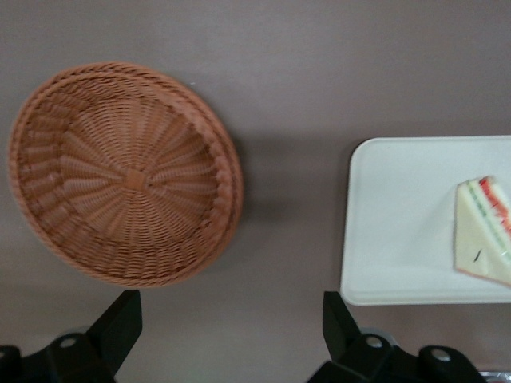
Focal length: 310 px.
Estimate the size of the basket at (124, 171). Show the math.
True span ≈ 28.8 cm
Edge pixels: (21, 110), (231, 236)
Apparent span = √((231 - 21)² + (236 - 110)²) = 245 px
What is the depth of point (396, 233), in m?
0.464
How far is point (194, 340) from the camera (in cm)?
53.3
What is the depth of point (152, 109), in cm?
39.6
